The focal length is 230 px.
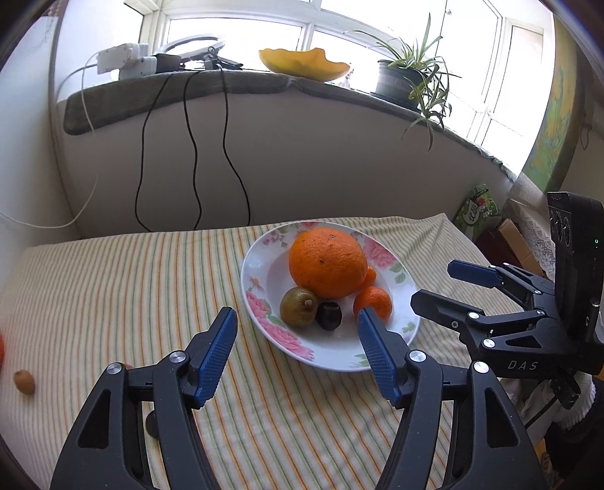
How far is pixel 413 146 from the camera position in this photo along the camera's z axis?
47.3 centimetres

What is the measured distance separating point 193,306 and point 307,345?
11.0 cm

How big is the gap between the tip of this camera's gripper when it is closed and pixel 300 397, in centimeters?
8.3

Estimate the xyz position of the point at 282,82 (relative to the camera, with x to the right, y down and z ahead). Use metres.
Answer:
(-0.025, -0.277, 0.309)

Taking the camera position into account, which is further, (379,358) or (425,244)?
(425,244)

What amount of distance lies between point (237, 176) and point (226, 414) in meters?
0.381

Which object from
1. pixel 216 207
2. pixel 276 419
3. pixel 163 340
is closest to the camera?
pixel 276 419

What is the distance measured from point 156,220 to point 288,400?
15.57 inches

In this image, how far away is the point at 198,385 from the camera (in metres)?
0.063

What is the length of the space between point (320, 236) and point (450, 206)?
0.725 metres

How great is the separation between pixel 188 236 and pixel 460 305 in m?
0.277

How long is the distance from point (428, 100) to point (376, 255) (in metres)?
0.328

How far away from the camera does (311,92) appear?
33.6cm

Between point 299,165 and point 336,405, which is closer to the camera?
point 336,405

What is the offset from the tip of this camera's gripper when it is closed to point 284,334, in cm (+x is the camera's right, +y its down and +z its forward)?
(-1.0, 2.9, 3.7)

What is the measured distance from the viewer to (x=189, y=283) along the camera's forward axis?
21.2 cm

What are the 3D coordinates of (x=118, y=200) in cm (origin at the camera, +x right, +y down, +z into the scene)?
(-33.3, -9.3, 33.0)

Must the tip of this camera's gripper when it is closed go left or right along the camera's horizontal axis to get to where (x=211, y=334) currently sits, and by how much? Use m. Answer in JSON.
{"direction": "left", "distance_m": 0.036}

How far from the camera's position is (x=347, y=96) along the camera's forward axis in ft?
1.173

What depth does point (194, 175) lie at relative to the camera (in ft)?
1.186

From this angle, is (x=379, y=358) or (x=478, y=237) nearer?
(x=379, y=358)

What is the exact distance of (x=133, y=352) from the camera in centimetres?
14.6

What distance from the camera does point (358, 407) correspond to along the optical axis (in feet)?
0.494

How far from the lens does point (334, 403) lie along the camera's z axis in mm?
153

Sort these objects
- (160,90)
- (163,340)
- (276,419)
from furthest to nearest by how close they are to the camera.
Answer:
(160,90) > (163,340) > (276,419)

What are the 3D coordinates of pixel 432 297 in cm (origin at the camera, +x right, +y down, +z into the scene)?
(8.9, 3.1, 13.2)

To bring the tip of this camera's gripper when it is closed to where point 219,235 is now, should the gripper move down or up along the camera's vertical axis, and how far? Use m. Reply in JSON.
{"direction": "up", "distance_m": 0.053}
